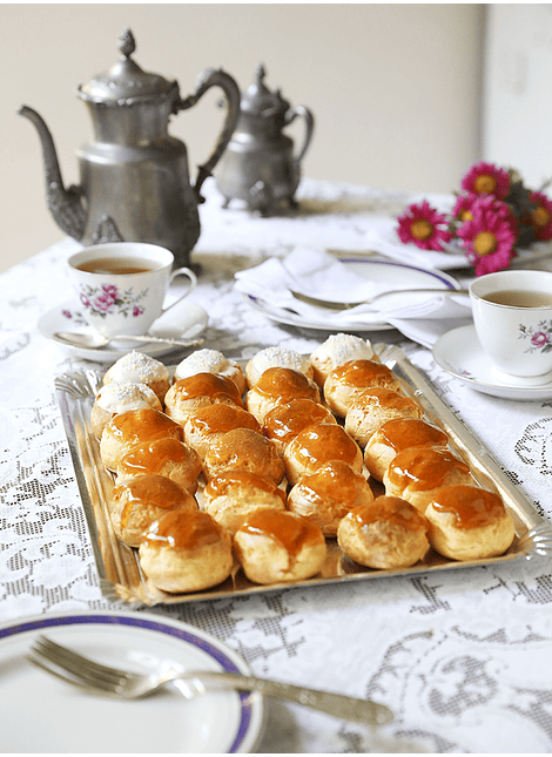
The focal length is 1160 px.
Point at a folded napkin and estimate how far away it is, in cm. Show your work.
Pixel: (350, 288)
Opposite edges: (240, 271), (470, 320)
Size in pixels = √((470 − 240)² + (320 − 271)²) = 235 px
Real size ≈ 20.2 cm
Depth = focal length × real size ÷ size in pixels = 1160 × 20.2 ÷ 235 = 99.7 cm
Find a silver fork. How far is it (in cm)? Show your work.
Pixel: (193, 685)
Opposite edges: (27, 657), (390, 710)
Size in pixels = √((390 − 27)² + (710 − 657)²) = 367 px
Real size ≈ 19.5 cm
Depth = focal length × real size ÷ size in pixels = 1160 × 19.5 ÷ 367 = 61.6 cm
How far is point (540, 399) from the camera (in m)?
0.847
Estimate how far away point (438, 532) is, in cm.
68.4
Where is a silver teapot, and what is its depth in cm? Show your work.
Pixel: (134, 159)
Opposite edges: (108, 241), (160, 76)
Size in pixels = √((160 − 108)² + (241 − 76)²) = 173 px
Real size ≈ 15.3 cm
Depth = focal length × real size ÷ size in pixels = 1160 × 15.3 ÷ 173 = 102.6 cm
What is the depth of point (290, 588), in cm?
66.9
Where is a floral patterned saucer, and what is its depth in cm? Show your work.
Pixel: (113, 350)
Opposite edges: (39, 331), (202, 331)
Size in pixels = 202 − 39 = 163 px
Real size ≈ 13.6 cm
Depth = focal length × real size ÷ size in pixels = 1160 × 13.6 ÷ 163 = 96.8 cm
